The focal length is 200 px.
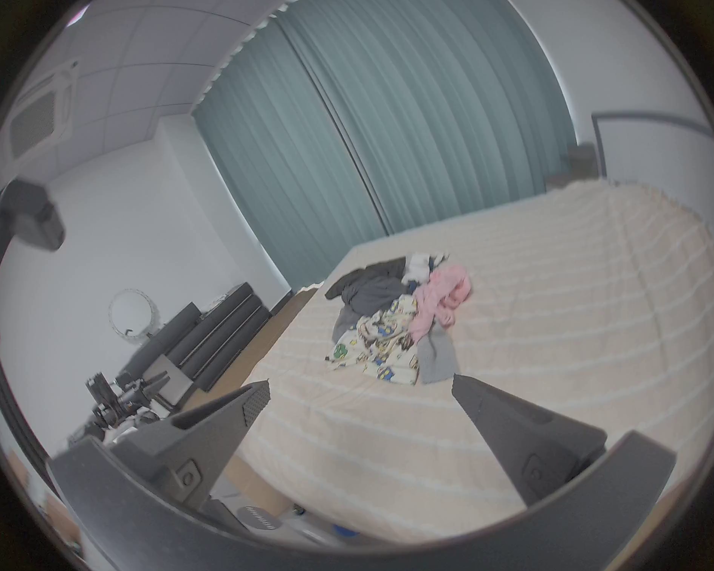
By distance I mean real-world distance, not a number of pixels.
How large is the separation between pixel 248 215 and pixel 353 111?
169.7 centimetres

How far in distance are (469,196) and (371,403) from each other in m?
1.530

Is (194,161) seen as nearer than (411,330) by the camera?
No

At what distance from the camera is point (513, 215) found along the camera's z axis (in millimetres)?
845

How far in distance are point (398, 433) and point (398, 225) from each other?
1558 mm

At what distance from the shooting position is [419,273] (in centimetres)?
62.6

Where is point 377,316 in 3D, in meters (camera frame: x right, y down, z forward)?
(0.058, 0.091, 0.561)

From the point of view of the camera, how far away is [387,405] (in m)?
0.389

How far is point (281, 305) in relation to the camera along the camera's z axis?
2499 millimetres

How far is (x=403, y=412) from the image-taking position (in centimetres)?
36.0

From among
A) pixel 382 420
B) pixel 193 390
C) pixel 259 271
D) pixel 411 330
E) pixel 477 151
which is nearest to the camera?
pixel 382 420

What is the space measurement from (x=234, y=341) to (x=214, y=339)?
21.3 centimetres

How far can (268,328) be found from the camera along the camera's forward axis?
211.1 cm

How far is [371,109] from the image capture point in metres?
1.147

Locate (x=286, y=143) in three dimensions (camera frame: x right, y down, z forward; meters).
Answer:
(-0.651, -1.314, 1.504)

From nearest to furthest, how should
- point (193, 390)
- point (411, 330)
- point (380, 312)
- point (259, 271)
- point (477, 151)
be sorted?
point (411, 330)
point (380, 312)
point (477, 151)
point (193, 390)
point (259, 271)

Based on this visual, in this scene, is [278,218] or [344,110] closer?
[344,110]

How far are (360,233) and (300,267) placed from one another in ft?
3.219

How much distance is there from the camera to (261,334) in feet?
6.867

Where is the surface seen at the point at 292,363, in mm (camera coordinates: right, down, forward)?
(-237, 288, 671)

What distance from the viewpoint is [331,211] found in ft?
5.805

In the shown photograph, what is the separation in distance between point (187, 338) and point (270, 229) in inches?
58.56
